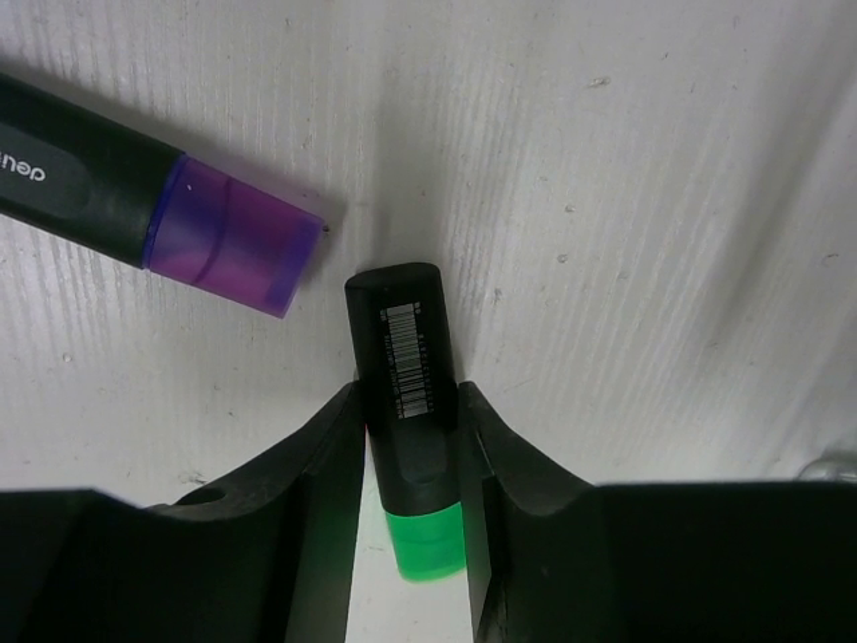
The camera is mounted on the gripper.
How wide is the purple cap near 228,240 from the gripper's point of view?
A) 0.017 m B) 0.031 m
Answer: B
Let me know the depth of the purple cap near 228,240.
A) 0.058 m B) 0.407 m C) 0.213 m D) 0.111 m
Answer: D
